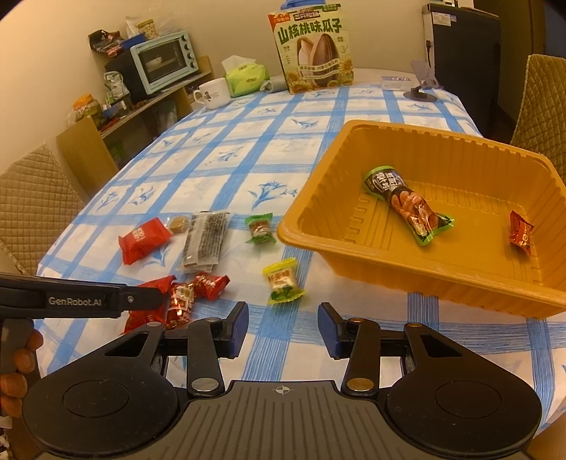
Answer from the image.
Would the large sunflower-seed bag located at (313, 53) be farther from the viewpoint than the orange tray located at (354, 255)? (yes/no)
yes
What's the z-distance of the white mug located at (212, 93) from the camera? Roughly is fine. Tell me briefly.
I'd say 67 centimetres.
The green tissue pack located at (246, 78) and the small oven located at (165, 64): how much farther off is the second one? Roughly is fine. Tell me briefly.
Estimated 38 centimetres.
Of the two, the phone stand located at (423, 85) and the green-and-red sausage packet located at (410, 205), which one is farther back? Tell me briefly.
The phone stand sits farther back.
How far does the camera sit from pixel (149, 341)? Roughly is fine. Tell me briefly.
7 centimetres.
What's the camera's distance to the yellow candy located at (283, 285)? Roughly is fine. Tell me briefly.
The yellow candy located at (283, 285) sits about 22 centimetres away.
